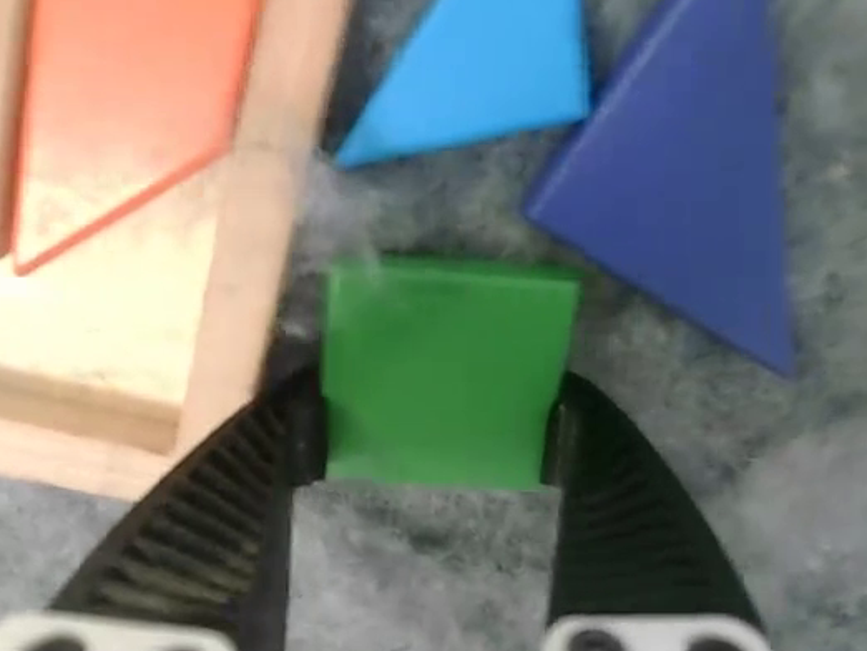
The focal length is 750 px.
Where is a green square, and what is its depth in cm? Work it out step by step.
Position in the image: (450, 372)
Opposite edges: (322, 365), (562, 380)
Size in the image = sqrt((562 - 322)**2 + (380 - 365)**2) = 240 px
True size ~ 3.5 cm
Depth = focal length * true size / size in the image = 750 * 3.5 / 240 = 10.9 cm
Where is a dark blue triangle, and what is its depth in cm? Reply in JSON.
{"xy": [683, 195], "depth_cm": 10.0}
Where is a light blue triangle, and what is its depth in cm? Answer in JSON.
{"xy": [492, 37], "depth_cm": 9.3}
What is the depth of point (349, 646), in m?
0.14
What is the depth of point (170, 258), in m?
0.11
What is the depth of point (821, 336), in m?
0.12
